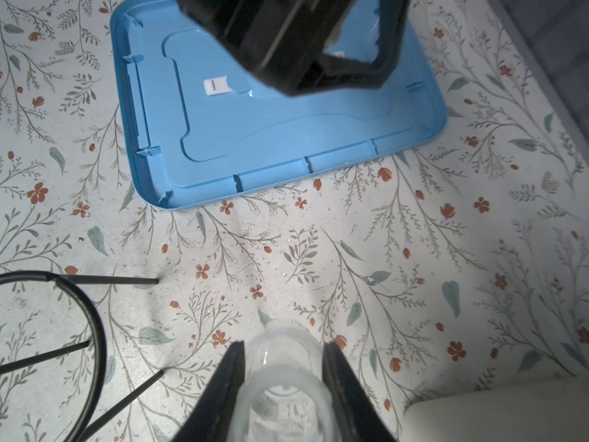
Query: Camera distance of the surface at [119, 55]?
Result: 26.1 centimetres
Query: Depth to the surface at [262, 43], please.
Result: 6.8 centimetres
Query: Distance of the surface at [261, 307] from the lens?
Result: 23.2 centimetres
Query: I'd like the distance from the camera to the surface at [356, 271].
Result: 24.7 centimetres
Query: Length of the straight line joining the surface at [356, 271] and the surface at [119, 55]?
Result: 33.3 centimetres
